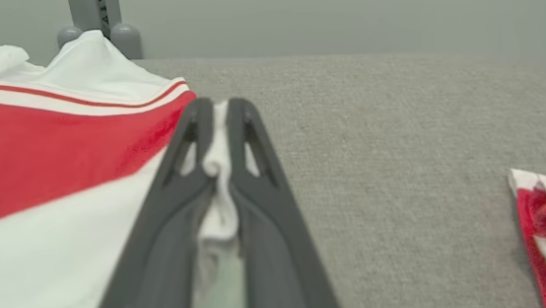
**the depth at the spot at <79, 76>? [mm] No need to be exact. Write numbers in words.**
Three hundred six millimetres.

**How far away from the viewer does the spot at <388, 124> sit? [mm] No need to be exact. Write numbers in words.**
Two hundred ninety-one millimetres.

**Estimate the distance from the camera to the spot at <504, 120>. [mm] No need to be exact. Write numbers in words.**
Three hundred four millimetres.

